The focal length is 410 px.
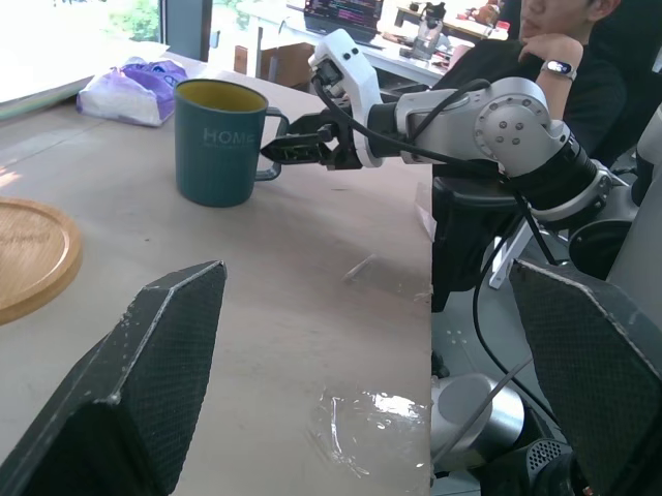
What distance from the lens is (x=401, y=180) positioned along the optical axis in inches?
21.08

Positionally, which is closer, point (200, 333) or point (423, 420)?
point (200, 333)

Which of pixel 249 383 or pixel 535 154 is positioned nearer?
pixel 249 383

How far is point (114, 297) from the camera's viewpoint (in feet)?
0.865

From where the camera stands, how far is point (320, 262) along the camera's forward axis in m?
0.343

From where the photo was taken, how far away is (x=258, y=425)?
0.717ft

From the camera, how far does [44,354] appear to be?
22.0cm

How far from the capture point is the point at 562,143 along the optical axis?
0.304 meters

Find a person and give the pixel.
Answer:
[579, 40]

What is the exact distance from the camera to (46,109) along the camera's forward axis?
0.448 metres

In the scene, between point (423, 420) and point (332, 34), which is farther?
point (332, 34)

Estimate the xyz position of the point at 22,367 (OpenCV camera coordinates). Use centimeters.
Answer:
(-16.2, 6.2, 21.1)

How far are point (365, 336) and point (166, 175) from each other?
0.254m

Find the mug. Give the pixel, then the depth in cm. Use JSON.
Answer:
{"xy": [216, 138], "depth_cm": 33.1}

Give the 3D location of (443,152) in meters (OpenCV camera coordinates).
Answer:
(0.091, -0.080, 0.332)

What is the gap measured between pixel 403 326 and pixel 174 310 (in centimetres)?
25.1

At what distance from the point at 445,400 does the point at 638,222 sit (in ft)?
0.822

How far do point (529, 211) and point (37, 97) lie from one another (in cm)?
50.5

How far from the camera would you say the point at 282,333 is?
0.898 ft
